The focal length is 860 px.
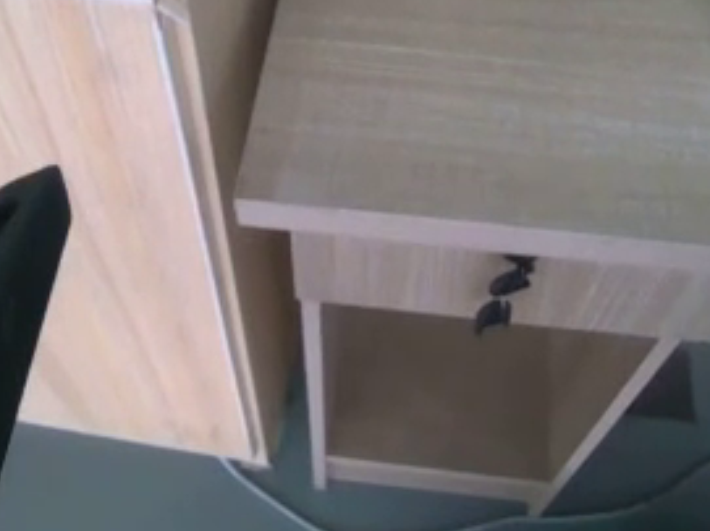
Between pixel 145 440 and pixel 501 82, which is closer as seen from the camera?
pixel 501 82

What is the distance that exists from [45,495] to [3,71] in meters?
0.79

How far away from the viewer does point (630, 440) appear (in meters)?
1.19

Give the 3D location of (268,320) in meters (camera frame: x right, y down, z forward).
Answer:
(-0.087, 0.056, 0.879)

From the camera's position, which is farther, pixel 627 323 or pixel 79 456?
pixel 79 456

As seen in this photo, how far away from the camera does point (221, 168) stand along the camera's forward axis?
57.7cm

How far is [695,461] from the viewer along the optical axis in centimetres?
117.4

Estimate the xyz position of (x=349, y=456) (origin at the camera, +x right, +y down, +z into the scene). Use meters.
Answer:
(-0.007, 0.226, 1.041)

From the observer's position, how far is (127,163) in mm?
557

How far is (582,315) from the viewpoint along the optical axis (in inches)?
24.00

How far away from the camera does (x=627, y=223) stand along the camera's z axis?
0.50 m

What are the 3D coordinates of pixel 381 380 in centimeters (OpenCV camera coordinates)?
(3.2, 14.2, 108.5)

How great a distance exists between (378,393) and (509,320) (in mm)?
522

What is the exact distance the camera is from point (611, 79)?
56.0 centimetres

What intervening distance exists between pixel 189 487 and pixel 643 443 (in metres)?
0.60

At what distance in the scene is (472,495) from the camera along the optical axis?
3.735 ft

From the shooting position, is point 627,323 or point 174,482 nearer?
point 627,323

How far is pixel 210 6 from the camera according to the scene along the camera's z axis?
1.626 feet

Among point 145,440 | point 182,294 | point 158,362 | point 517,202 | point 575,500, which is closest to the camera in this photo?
point 517,202

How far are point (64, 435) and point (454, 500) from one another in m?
0.53

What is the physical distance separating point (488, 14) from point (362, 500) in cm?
72.8

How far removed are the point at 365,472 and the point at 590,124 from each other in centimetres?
66.0

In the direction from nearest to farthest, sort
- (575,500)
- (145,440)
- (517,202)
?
(517,202)
(145,440)
(575,500)
